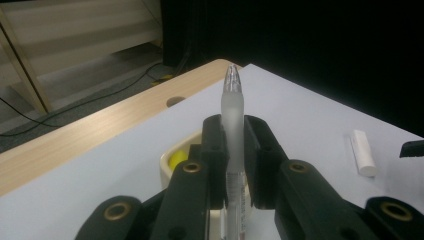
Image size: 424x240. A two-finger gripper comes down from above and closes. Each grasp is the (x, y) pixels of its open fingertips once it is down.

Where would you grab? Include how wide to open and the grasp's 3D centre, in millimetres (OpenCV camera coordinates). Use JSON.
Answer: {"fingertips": [[344, 153], [374, 156]], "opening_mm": 54, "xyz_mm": [248, 58, 363]}

